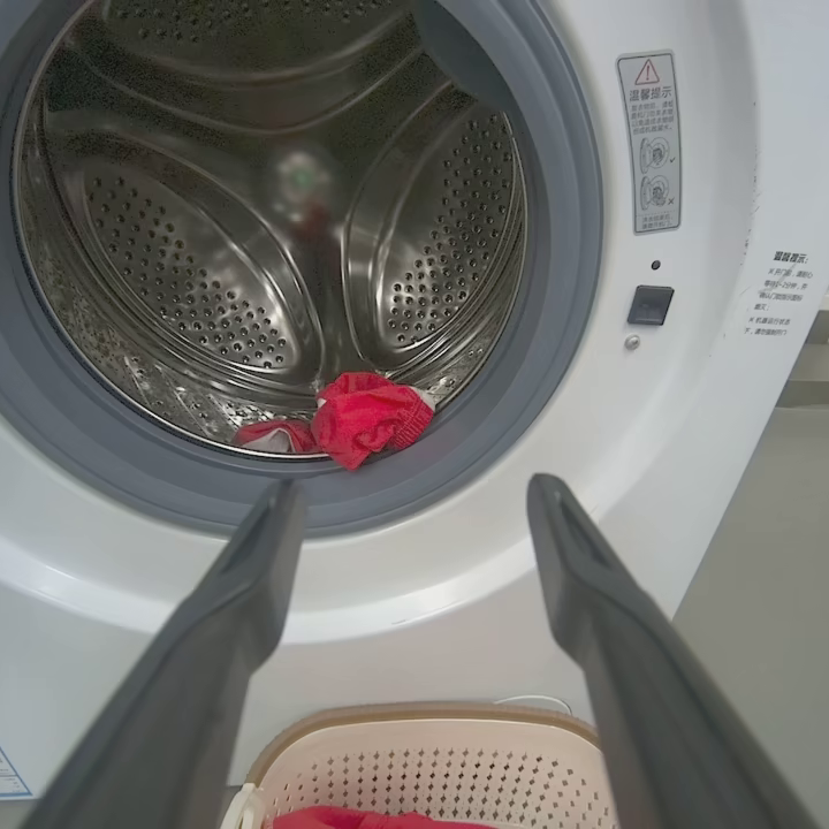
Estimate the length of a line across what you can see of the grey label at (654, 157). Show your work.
Real size ≈ 8.3 cm
Endpoints: (645, 54), (662, 231)
Apparent size = √((662 - 645)² + (231 - 54)²) = 178 px
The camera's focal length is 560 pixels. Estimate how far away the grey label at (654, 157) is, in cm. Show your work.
Distance from the camera = focal length × real size / apparent size = 560 × 8.3 / 178 = 26.1 cm
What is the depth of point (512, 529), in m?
0.393
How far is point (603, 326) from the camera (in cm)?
32.1
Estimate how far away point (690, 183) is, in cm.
28.4
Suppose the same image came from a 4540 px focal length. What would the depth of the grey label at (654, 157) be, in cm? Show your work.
Distance from the camera = focal length × real size / apparent size = 4540 × 8.3 / 178 = 211.7 cm
